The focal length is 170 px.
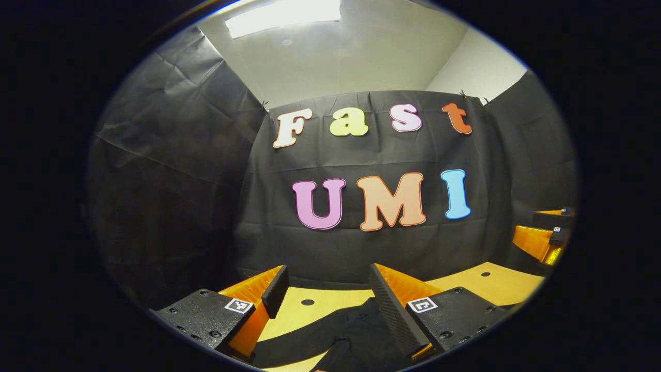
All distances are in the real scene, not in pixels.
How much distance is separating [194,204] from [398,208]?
0.910m

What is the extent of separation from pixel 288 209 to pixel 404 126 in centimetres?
83.8

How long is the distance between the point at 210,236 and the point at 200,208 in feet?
0.579

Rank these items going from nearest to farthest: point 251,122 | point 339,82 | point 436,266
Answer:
point 436,266, point 251,122, point 339,82

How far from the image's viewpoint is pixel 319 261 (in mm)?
756

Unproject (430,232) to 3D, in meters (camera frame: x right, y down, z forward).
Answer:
(0.476, 0.242, 0.648)

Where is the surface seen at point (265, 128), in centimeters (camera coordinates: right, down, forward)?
(-49.1, -50.8, 108.4)

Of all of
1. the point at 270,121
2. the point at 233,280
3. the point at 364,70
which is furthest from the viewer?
the point at 364,70

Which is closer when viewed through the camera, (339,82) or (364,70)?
(364,70)

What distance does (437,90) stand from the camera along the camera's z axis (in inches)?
56.38

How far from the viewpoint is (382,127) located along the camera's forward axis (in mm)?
836

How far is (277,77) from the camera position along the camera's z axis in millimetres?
1767

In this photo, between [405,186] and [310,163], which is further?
[310,163]

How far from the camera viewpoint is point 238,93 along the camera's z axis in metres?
0.697

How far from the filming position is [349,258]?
725mm

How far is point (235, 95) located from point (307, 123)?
51.9cm

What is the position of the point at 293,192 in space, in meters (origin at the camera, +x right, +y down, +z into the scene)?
(-0.205, 0.032, 0.888)

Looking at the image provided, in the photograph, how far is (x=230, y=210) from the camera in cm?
80.9

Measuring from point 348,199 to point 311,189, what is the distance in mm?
212

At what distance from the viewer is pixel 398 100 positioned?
0.845 m

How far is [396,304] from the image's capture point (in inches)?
2.70

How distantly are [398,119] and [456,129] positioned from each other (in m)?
0.368

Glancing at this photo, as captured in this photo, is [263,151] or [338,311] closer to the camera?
[338,311]
